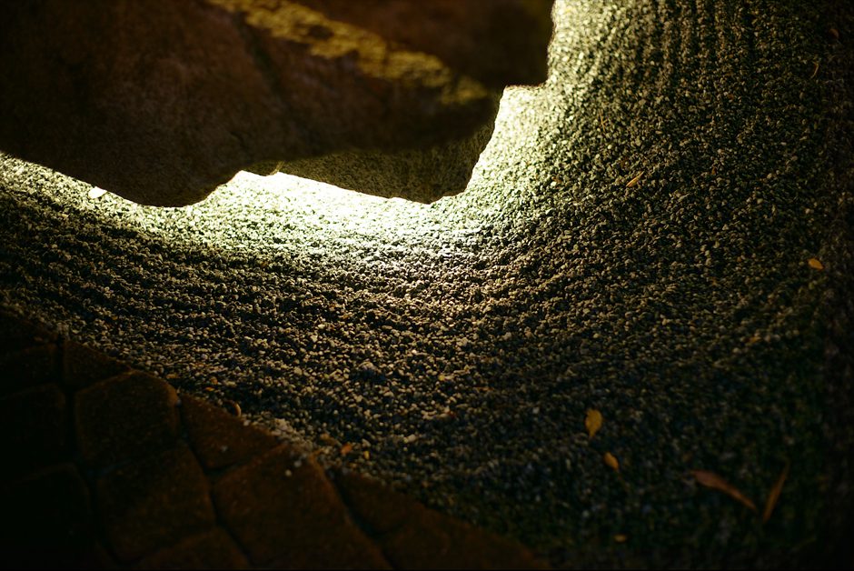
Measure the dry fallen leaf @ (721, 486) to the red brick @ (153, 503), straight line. ~486 millimeters
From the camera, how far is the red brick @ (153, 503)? ~514 millimeters
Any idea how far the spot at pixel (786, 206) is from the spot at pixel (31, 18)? ~814 millimeters
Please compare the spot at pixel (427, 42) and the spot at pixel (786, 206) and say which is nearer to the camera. the spot at pixel (427, 42)
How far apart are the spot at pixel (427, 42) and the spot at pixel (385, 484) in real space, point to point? ~385 millimeters
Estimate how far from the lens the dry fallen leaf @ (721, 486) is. ~496 millimeters
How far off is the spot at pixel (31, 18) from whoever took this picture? ~581 millimeters
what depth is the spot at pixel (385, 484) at ~533 millimeters
